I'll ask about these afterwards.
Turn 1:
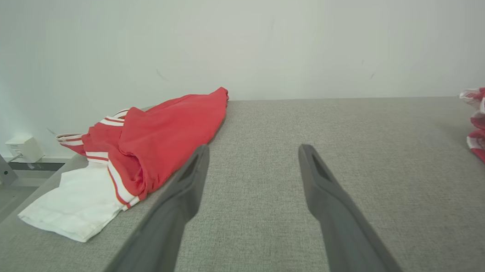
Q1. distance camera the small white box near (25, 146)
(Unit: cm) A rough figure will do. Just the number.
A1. 75

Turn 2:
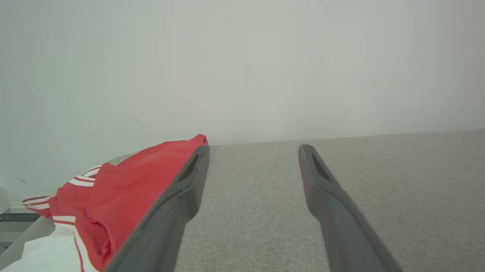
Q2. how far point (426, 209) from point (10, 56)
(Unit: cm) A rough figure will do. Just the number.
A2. 95

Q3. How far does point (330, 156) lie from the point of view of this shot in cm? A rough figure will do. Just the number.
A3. 38

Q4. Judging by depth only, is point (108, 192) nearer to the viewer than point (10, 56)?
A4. Yes.

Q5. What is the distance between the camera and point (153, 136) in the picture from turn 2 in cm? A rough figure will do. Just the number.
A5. 65

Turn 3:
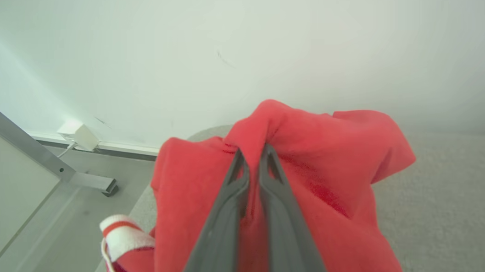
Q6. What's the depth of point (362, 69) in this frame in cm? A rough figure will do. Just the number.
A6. 32

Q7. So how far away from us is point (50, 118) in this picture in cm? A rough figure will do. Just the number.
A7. 64

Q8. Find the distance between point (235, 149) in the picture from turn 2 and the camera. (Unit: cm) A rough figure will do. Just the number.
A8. 45

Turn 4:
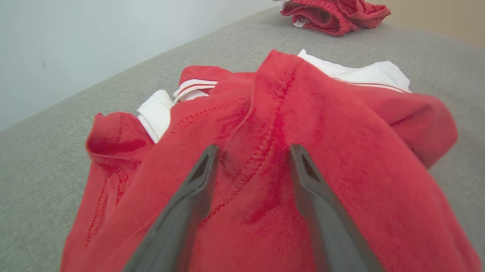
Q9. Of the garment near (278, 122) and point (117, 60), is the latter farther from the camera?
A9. Yes.

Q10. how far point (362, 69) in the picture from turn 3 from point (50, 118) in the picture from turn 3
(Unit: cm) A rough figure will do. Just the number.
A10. 80

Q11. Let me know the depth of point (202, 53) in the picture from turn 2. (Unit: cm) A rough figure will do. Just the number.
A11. 57

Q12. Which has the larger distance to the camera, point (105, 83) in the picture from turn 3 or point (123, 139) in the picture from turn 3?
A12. point (123, 139) in the picture from turn 3

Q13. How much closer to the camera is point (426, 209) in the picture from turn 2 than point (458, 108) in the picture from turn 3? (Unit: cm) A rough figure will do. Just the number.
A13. 7

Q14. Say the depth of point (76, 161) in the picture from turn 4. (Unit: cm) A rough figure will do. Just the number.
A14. 16

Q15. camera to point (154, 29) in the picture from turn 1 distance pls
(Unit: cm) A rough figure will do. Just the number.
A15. 59

